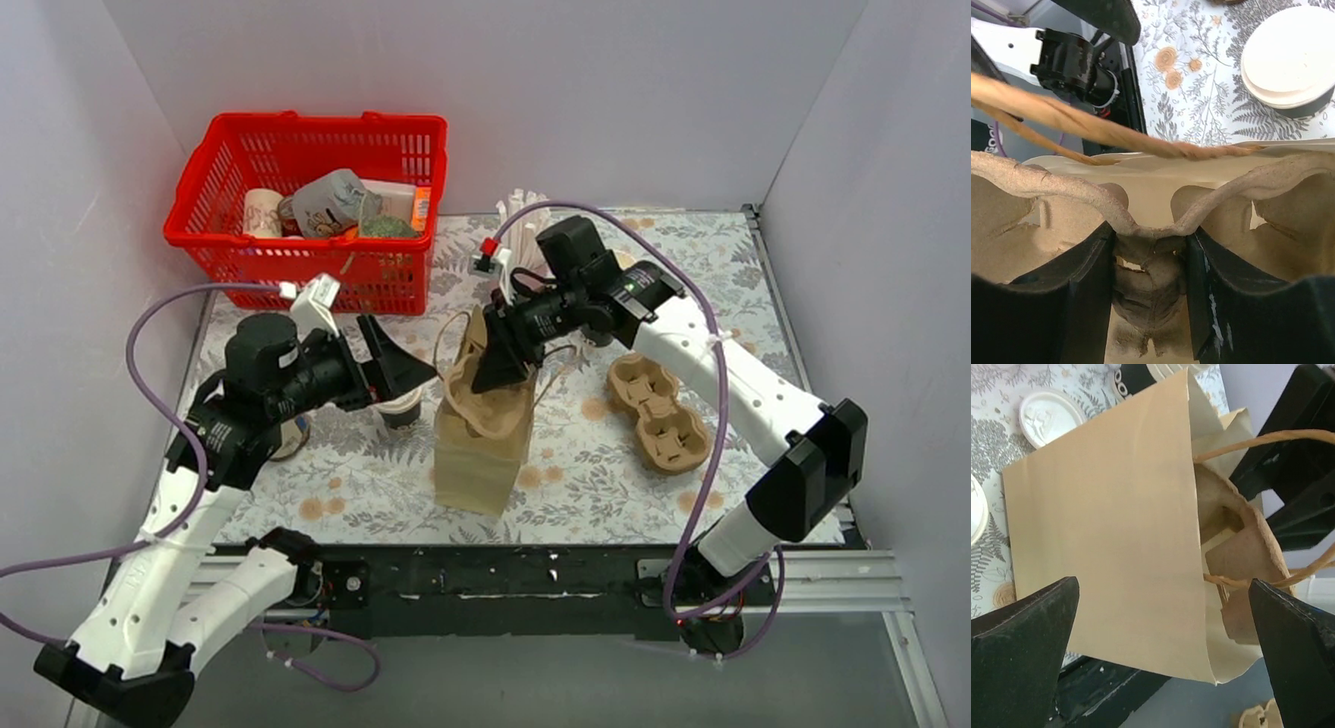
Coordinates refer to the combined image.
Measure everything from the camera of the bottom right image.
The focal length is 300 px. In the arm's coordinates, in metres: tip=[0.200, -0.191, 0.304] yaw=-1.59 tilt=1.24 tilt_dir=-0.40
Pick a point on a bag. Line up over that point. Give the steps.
Bag: at (1112, 531)
Where the gripper would land: (985, 595)
Error right in the image: about 0.029 m
Error up in the image: about 0.048 m
Image right, in the arm's axes = (cos(yaw), sin(yaw)) = (cos(-1.59), sin(-1.59)) = (-0.019, -1.000)
Image up, in the arm's axes = (-sin(yaw), cos(yaw)) = (1.000, -0.019)
Move = error right * image right + error up * image up = 0.029 * (-0.019, -1.000) + 0.048 * (1.000, -0.019) = (0.047, -0.030) m
New position = tip + move = (0.200, -0.191) + (0.047, -0.030) = (0.247, -0.221) m
Distance to move = sqrt(0.047^2 + (-0.030)^2) = 0.056 m
Lined up already (within 0.02 m)? 0.056 >= 0.02, so no
